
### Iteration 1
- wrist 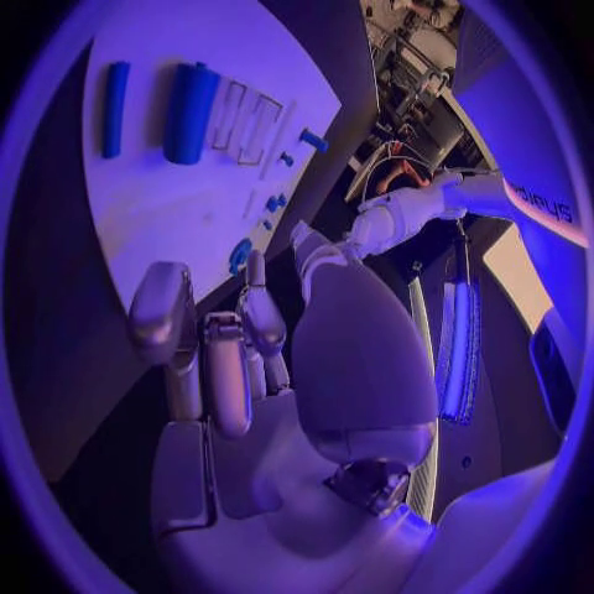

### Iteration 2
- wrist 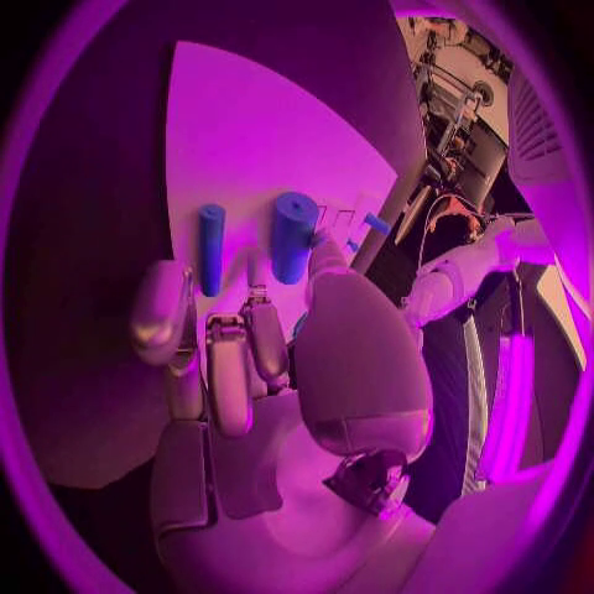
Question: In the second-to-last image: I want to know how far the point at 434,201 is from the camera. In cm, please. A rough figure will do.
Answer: 34cm

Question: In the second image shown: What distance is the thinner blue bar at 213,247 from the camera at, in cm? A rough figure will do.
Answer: 9cm

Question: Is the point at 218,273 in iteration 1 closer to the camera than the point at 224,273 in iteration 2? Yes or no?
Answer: no

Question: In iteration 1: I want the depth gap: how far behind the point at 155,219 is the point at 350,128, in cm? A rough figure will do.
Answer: 25cm

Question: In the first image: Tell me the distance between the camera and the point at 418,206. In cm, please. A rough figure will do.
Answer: 35cm

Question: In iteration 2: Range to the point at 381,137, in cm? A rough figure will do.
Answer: 16cm

